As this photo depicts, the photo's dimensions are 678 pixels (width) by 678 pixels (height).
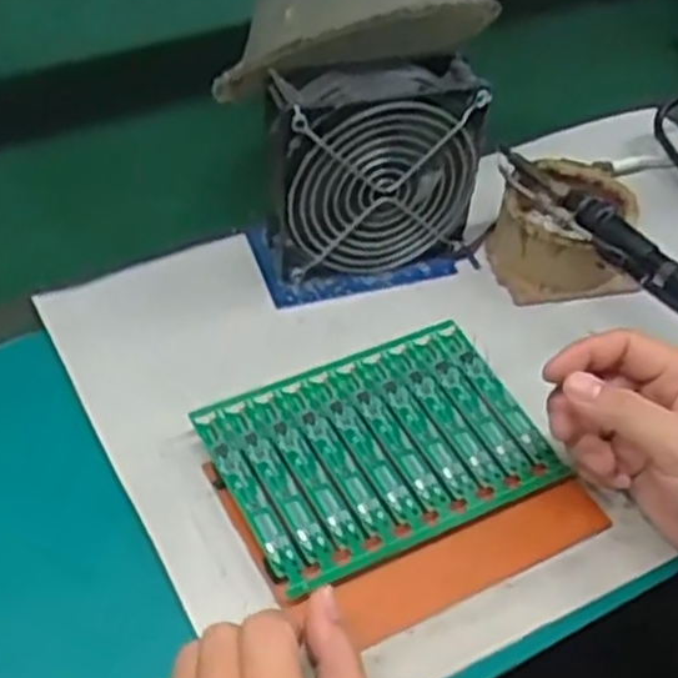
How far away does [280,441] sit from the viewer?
47.7 cm

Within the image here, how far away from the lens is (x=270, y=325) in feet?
1.833

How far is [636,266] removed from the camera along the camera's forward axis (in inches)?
20.78

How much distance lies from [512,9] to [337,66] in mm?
487

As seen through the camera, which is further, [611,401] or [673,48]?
[673,48]

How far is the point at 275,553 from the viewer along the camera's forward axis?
43.1cm

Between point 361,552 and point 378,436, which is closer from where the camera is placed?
point 361,552

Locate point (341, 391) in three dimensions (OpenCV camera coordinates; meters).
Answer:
(0.002, 0.029, 0.501)

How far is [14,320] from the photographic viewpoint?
0.539 meters

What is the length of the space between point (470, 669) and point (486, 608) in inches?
1.26

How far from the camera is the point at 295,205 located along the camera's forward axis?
0.536 m

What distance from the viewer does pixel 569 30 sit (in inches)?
34.12

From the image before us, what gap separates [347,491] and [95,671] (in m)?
0.146

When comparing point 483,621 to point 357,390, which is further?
point 357,390

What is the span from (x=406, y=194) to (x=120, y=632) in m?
0.294

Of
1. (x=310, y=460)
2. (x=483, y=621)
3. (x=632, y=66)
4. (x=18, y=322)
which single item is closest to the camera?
(x=483, y=621)

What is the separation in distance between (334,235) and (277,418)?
4.98 inches

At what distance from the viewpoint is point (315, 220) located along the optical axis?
1.785 feet

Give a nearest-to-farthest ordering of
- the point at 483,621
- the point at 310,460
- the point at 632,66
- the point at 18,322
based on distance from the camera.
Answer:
the point at 483,621 < the point at 310,460 < the point at 18,322 < the point at 632,66

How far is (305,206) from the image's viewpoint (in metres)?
0.535

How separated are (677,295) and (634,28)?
17.07 inches

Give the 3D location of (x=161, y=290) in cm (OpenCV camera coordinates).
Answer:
(-10.5, -2.8, 56.1)

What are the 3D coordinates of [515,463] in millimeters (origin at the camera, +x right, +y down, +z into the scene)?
(93, 66, 478)
